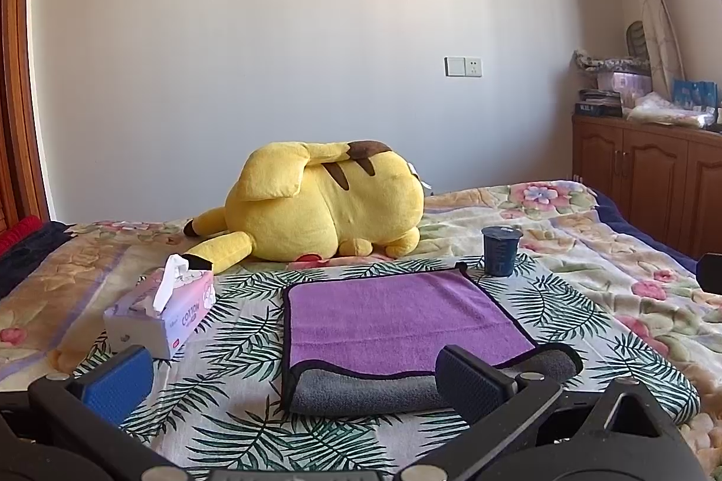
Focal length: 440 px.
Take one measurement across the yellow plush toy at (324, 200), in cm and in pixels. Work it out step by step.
Physical span ≈ 45.1 cm
Endpoints: (207, 211), (422, 192)
Span in the image = √((422 − 207)² + (211 − 192)²) = 216 px
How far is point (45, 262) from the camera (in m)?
0.749
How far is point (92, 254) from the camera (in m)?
0.816
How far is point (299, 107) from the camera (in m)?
1.724
